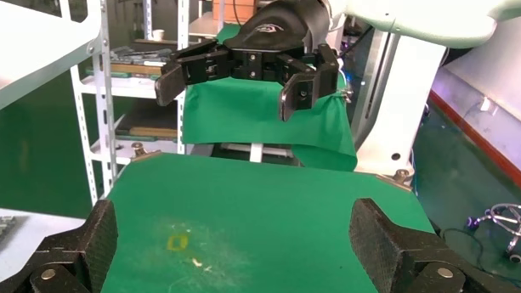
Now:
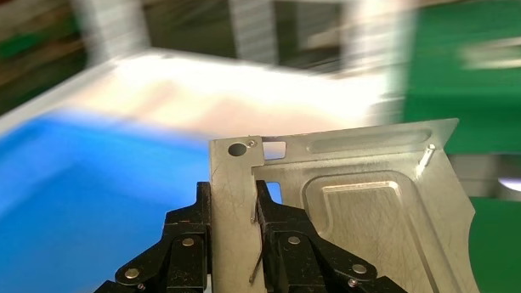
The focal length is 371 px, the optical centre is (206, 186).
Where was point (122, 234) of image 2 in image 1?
out of view
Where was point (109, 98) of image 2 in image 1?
out of view
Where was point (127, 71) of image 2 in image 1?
out of view
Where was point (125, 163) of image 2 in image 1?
out of view
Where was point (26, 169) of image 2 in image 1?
out of view
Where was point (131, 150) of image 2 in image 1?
out of view
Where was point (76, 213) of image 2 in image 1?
out of view
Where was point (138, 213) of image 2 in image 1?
out of view
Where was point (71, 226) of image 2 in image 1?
out of view
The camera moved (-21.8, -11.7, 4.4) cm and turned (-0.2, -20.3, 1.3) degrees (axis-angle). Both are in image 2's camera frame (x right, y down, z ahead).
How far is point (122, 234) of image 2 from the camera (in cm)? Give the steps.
Match in image 1: out of view, so can't triangulate
Depth by eye ~ 37.6 cm
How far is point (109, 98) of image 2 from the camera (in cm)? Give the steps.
Match in image 1: out of view, so can't triangulate
Depth by eye ~ 65.7 cm
